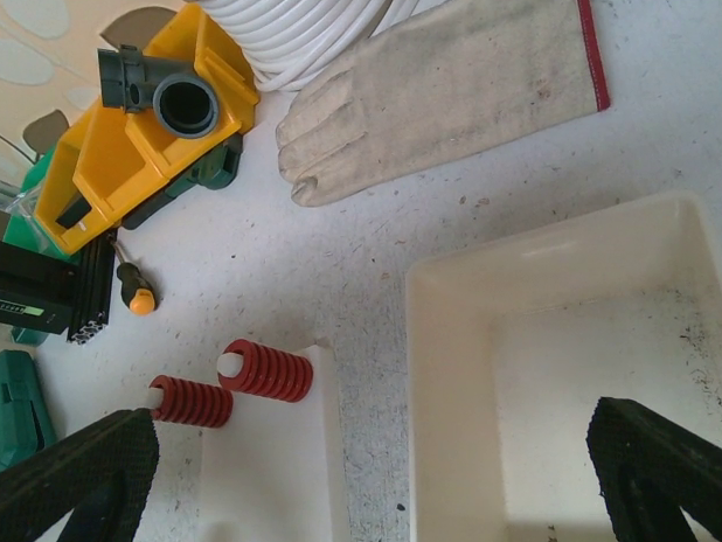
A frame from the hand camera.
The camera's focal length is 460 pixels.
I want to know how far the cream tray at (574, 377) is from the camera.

8.2 in

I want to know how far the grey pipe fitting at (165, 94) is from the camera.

16.0 in

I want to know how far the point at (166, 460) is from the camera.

14.8 in

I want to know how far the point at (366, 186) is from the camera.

12.6 in

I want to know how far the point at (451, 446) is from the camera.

7.3 in

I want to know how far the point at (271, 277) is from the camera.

14.6 in

